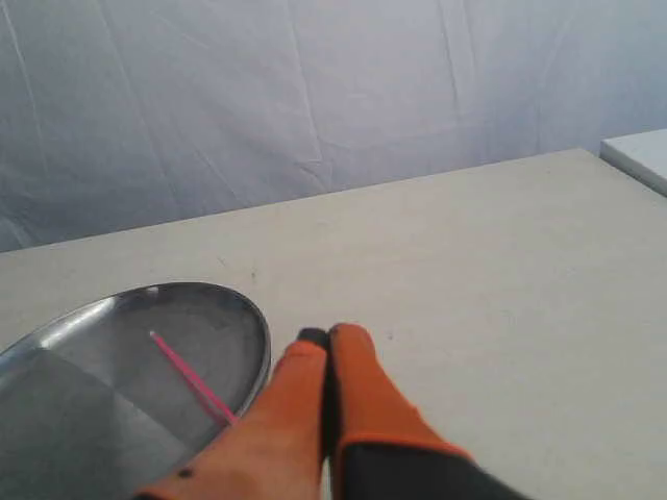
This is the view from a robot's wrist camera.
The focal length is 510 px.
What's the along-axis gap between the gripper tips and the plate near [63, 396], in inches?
10
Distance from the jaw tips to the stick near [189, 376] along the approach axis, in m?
0.24
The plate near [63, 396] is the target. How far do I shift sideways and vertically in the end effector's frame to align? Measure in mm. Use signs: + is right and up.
-212, -199
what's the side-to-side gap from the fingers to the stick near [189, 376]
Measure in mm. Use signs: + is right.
-110
